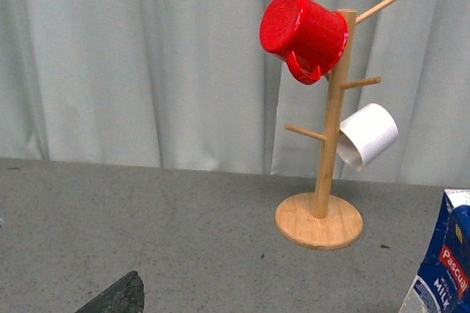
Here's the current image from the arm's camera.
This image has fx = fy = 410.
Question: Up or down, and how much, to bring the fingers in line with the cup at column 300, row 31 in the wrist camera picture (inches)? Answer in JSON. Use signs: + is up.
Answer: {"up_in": 1.0}

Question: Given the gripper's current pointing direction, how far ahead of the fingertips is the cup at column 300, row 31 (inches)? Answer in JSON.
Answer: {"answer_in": 14.1}

